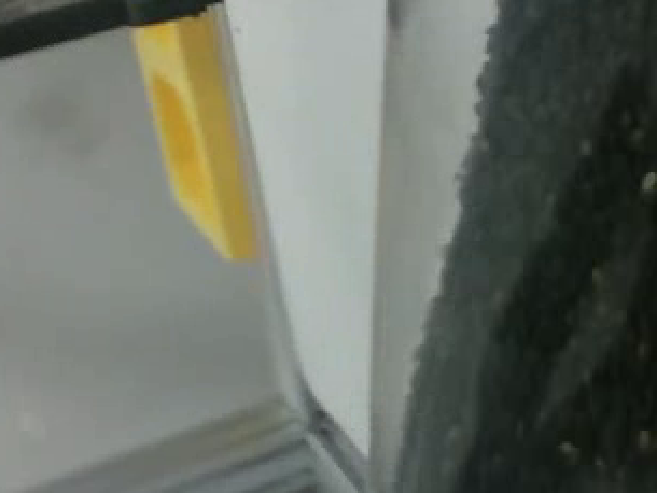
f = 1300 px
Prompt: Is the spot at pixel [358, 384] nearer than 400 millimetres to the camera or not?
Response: No.

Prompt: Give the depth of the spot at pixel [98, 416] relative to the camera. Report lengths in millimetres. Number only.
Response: 1125

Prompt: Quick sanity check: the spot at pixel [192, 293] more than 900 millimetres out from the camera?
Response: Yes.

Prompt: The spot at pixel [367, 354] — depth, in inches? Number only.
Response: 27.6

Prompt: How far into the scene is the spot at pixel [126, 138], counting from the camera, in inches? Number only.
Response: 60.4

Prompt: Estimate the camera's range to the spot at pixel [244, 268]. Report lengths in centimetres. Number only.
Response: 129.4

